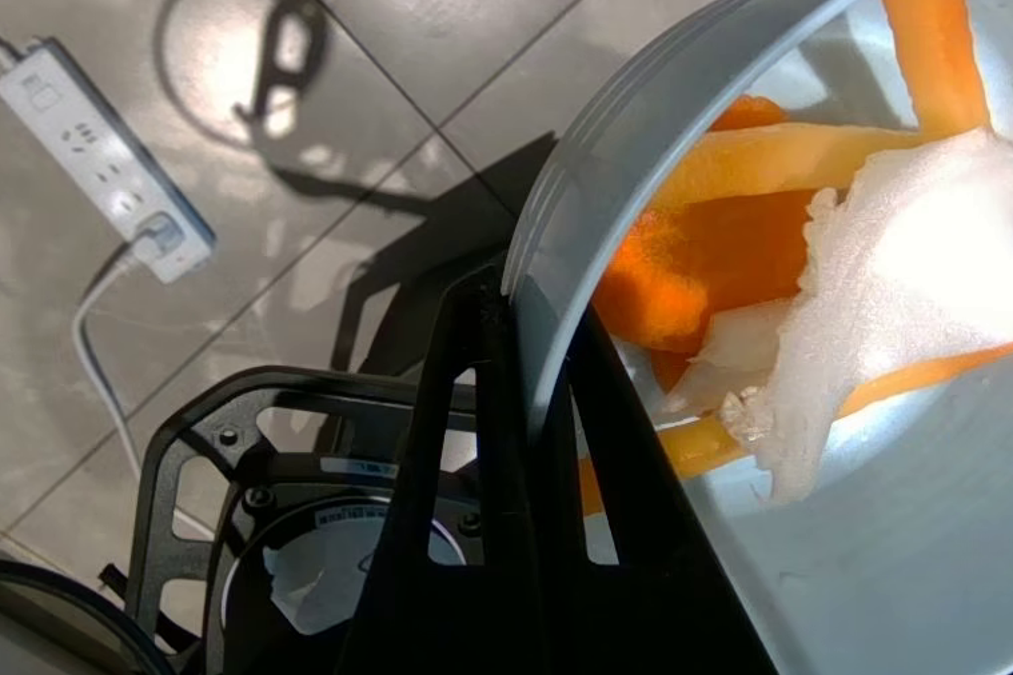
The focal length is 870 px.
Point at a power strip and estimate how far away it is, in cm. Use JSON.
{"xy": [48, 92], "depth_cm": 69.0}
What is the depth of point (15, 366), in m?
0.82
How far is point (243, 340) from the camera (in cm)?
84.0
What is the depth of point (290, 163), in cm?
77.2
